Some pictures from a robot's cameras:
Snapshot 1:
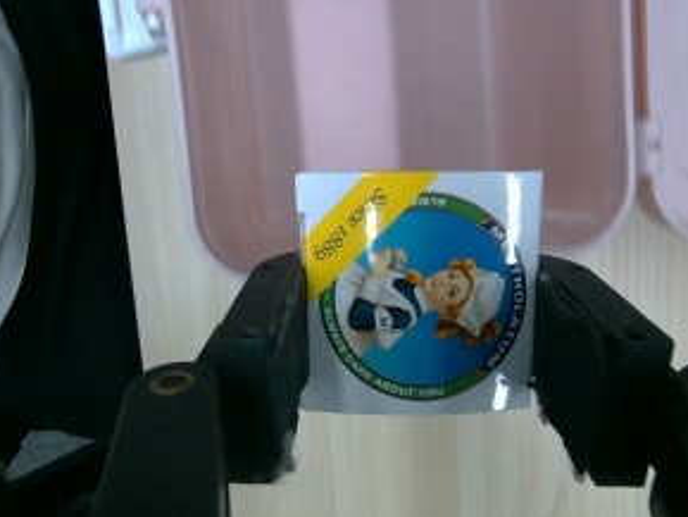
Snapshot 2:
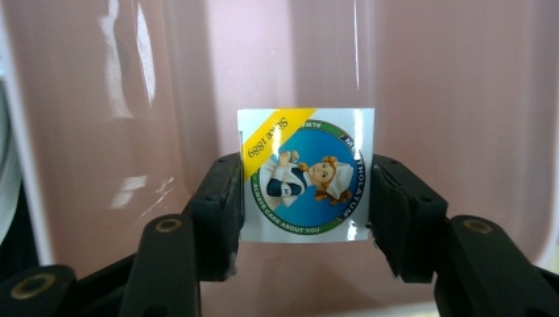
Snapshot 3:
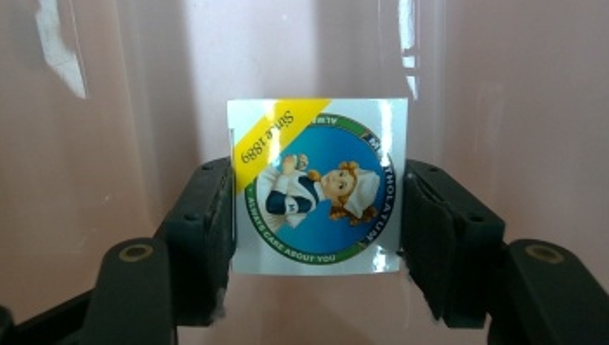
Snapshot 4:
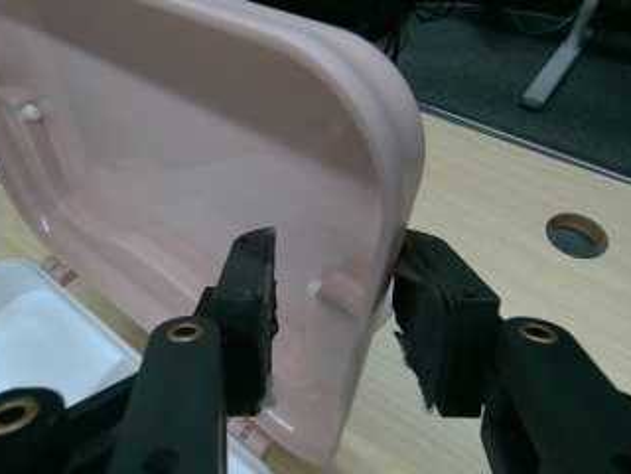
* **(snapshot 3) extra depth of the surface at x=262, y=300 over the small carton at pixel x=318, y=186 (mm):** 106
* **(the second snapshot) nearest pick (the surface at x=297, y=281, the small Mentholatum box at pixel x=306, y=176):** small Mentholatum box at pixel x=306, y=176
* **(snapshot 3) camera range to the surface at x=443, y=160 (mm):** 189
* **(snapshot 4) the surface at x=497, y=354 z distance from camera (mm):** 72
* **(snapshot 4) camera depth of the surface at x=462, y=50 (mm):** 1779
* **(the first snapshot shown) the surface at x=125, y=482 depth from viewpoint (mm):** 53
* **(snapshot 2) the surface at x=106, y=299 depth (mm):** 63
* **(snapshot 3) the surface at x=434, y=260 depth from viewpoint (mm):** 81
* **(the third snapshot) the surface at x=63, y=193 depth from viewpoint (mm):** 175
